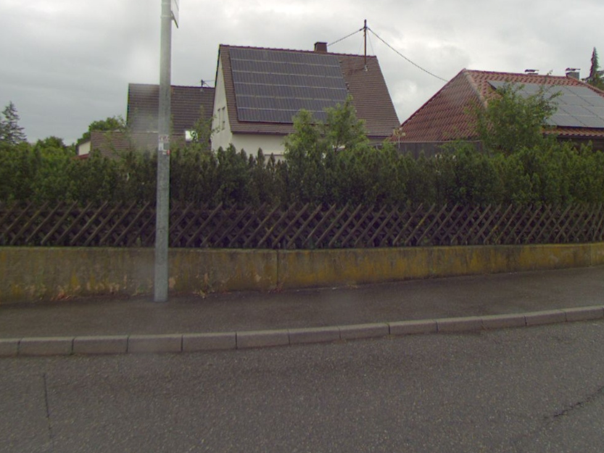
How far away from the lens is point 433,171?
29.7 feet

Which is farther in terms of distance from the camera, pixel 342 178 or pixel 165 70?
pixel 342 178

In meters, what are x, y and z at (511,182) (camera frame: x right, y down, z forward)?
(3.17, -0.65, 9.32)

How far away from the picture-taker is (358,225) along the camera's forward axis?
8240 millimetres

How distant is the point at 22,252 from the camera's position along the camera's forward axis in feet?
25.4

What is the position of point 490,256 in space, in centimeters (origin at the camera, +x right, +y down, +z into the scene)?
(267, 40, 884)

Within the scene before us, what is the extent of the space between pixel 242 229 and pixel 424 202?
267cm

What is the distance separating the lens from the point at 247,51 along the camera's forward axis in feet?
108

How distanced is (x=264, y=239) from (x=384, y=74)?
93.7 feet

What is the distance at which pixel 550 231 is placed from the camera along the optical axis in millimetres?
9550

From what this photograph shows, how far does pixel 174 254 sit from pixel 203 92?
47.1m

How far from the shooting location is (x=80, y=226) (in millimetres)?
7841

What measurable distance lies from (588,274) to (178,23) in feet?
20.9

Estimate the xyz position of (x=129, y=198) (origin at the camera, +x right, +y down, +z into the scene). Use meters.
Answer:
(-2.26, -0.36, 7.96)

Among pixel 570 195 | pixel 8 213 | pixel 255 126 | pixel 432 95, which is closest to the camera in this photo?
pixel 8 213

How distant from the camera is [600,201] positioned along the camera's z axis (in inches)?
381

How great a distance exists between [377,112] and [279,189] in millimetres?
25389

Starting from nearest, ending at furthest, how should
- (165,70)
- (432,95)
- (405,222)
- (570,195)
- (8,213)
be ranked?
(165,70) < (8,213) < (405,222) < (570,195) < (432,95)

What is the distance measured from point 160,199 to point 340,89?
2676 cm

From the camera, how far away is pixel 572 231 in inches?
382

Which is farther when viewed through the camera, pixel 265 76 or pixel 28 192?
pixel 265 76

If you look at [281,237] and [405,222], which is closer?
[281,237]

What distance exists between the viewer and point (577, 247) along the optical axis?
932cm
